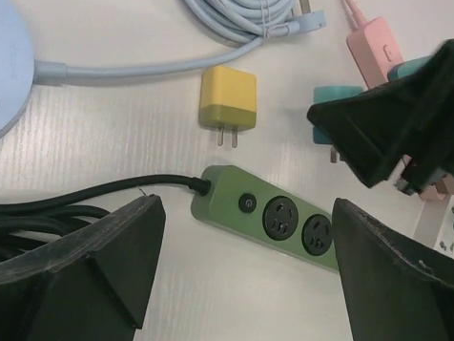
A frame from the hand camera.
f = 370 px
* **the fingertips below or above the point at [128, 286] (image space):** above
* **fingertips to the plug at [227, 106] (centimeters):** 15
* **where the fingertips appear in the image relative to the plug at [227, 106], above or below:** below
